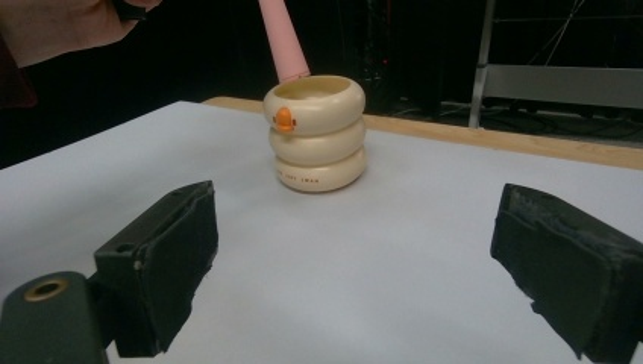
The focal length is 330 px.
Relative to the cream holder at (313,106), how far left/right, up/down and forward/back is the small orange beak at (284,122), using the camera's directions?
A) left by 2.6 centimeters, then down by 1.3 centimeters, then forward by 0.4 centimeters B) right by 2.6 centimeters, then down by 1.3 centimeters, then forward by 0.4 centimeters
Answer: A
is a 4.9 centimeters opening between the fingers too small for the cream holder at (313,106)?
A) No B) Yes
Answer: B
